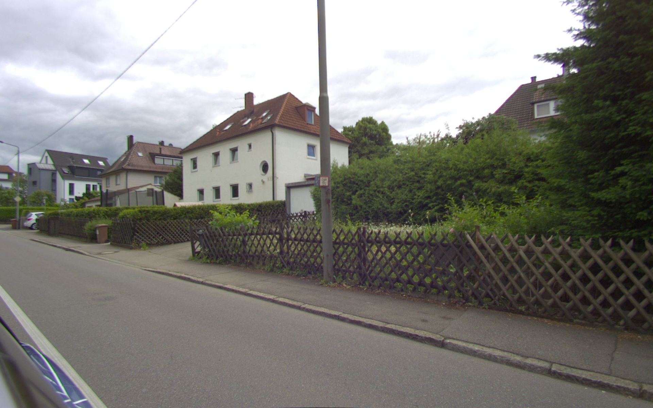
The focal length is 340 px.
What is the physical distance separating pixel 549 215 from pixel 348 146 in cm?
2504

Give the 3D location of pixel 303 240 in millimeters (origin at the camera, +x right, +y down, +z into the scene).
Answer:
(-385, 800, 7365)

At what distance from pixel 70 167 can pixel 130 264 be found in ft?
239

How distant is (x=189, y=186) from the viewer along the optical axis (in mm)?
31154

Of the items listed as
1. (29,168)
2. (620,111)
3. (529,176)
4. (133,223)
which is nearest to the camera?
(620,111)

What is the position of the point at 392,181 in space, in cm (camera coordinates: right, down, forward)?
(222, -66, 1057)

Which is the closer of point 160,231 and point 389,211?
point 389,211

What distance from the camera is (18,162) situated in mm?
32760

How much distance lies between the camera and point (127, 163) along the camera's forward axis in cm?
4264

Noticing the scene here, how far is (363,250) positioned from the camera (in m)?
7.64

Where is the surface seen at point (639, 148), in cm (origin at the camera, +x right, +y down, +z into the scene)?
(385, -64, 411)

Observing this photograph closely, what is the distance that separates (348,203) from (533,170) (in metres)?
5.39

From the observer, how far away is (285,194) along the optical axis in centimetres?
2041

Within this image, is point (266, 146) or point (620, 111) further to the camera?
point (266, 146)

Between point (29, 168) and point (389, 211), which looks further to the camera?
point (29, 168)

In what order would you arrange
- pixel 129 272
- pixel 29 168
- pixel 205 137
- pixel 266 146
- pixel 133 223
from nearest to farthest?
pixel 129 272 < pixel 133 223 < pixel 266 146 < pixel 205 137 < pixel 29 168

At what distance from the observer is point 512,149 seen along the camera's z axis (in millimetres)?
8701

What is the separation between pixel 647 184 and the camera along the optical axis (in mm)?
3873

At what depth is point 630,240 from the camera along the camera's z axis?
12.9ft

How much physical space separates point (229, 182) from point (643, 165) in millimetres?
25722

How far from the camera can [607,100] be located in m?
4.55

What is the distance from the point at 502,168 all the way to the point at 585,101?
13.2 feet

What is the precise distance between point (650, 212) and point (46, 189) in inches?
3246
